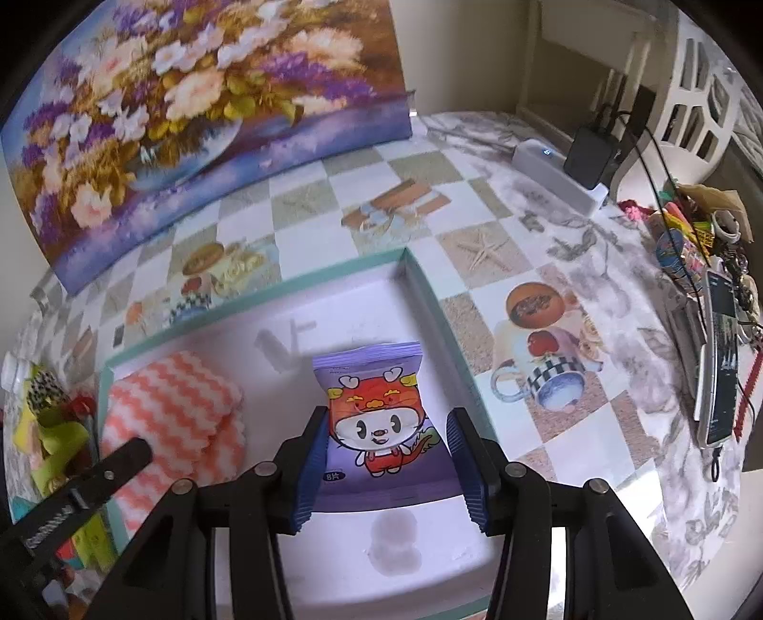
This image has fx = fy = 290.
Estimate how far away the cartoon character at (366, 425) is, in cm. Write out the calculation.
True size ≈ 3.8 cm
Endpoints: (334, 438), (421, 404)
Size in pixels = √((421 - 334)² + (438 - 404)²) = 93 px
Distance = focal length · true size / size in pixels = 290 · 3.8 / 93 = 11.8 cm
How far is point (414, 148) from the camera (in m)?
0.30
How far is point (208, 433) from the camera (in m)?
0.16
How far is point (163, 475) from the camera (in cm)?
12.8
